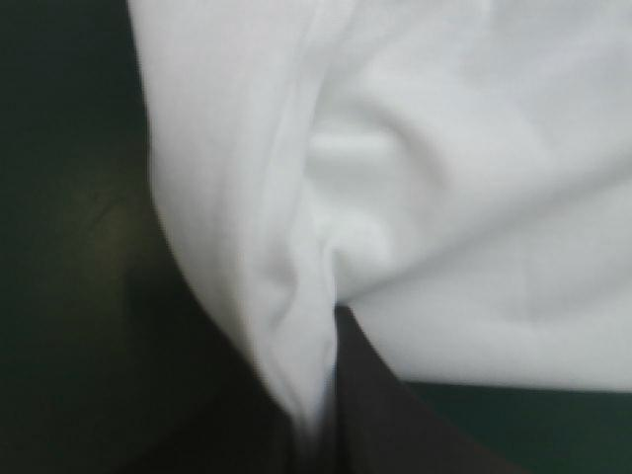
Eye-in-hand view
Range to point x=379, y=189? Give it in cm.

11.5 centimeters

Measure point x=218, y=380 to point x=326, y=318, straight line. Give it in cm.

3.9 centimeters

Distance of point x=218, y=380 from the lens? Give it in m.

0.125 meters

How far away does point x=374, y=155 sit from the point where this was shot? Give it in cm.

11.5 centimeters

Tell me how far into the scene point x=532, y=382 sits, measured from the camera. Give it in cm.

12.0 centimeters

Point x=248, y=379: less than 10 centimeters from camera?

yep

